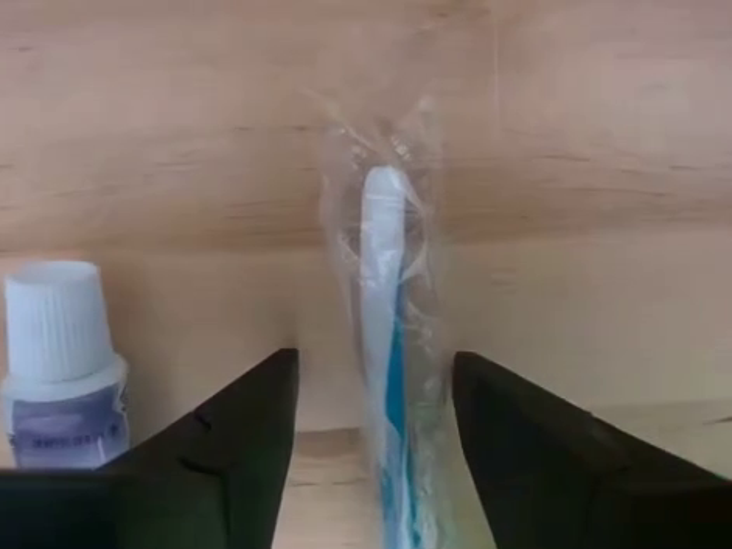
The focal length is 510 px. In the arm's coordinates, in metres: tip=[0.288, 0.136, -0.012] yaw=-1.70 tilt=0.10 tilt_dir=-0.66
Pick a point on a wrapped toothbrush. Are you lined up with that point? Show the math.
Wrapped toothbrush: pixel (387, 313)
Where the gripper would land: (387, 370)
Offset right in the image: about -0.001 m
Offset up in the image: about 0.014 m
Image right, in the arm's axes = (cos(yaw), sin(yaw)) = (cos(-1.70), sin(-1.70)) = (-0.129, -0.992)
Image up, in the arm's axes = (-sin(yaw), cos(yaw)) = (0.992, -0.129)
Move = offset right * image right + offset up * image up = -0.001 * (-0.129, -0.992) + 0.014 * (0.992, -0.129) = (0.014, -0.001) m
Goal = tip + move = (0.288, 0.136) + (0.014, -0.001) = (0.302, 0.135) m
Distance to move = sqrt(0.014^2 + (-0.001)^2) = 0.014 m
Lined up (within 0.02 m)? 0.014 < 0.02, so yes
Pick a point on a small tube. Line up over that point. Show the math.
Small tube: pixel (59, 374)
Where the gripper would land: (387, 370)
Offset right in the image: about -0.060 m
Offset up in the image: about 0.009 m
Image right, in the arm's axes = (cos(yaw), sin(yaw)) = (cos(-1.70), sin(-1.70)) = (-0.129, -0.992)
Image up, in the arm's axes = (-sin(yaw), cos(yaw)) = (0.992, -0.129)
Move = offset right * image right + offset up * image up = -0.060 * (-0.129, -0.992) + 0.009 * (0.992, -0.129) = (0.017, 0.058) m
Goal = tip + move = (0.288, 0.136) + (0.017, 0.058) = (0.305, 0.194) m
Distance to move = sqrt(0.017^2 + 0.058^2) = 0.060 m
Lined up before moving (within 0.02 m)? 0.060 >= 0.02, so no
